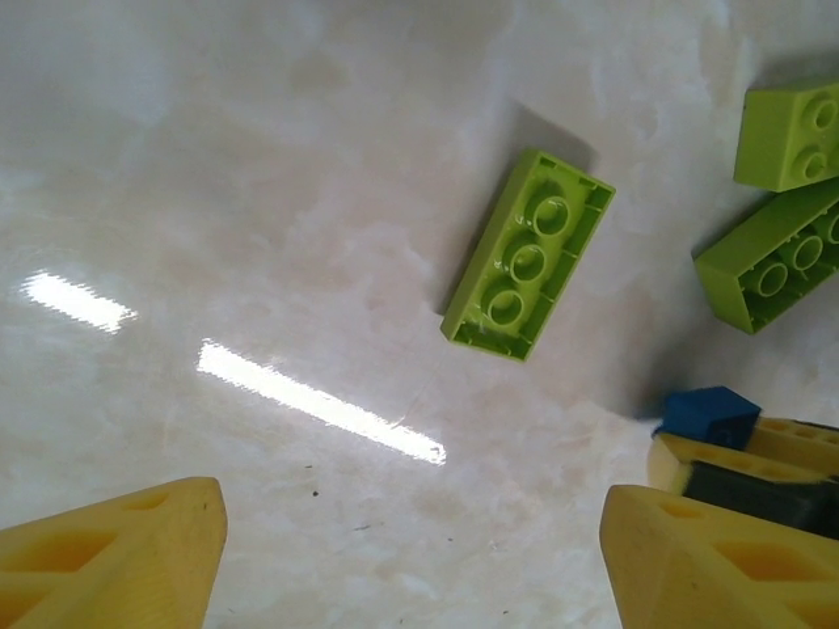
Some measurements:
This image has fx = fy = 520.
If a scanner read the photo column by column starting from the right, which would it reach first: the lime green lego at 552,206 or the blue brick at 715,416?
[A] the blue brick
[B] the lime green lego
[A] the blue brick
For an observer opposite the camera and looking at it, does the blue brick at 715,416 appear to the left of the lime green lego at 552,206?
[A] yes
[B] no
[A] yes
